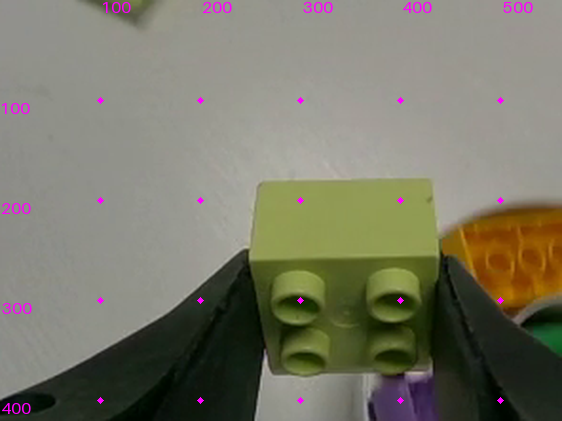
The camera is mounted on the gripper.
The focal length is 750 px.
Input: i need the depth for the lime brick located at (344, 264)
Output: 0.131m
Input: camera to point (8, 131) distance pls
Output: 0.406m
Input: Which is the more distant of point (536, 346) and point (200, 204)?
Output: point (200, 204)
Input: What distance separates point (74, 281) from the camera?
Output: 0.382m
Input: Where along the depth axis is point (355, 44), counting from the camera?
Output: 0.415m
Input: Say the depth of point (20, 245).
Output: 0.389m
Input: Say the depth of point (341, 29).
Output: 0.418m
